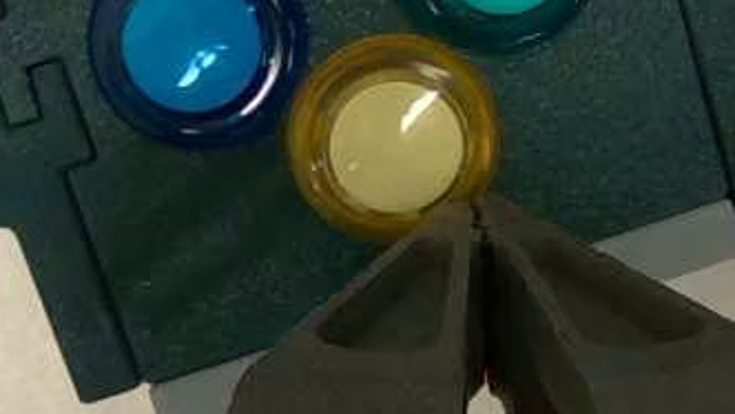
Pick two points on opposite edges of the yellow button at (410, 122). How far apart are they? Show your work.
Real size: about 3.3 cm
Edges: (294, 181), (486, 85)
Size in the image = sqrt((486 - 294)^2 + (181 - 85)^2) = 215 px
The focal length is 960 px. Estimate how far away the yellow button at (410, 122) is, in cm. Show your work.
Depth = focal length * real size / size in the image = 960 * 3.3 / 215 = 14.7 cm
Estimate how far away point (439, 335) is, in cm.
9.3
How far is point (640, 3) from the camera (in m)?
0.151
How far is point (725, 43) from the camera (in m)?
0.153
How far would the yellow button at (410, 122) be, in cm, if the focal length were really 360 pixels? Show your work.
Depth = focal length * real size / size in the image = 360 * 3.3 / 215 = 5.5 cm
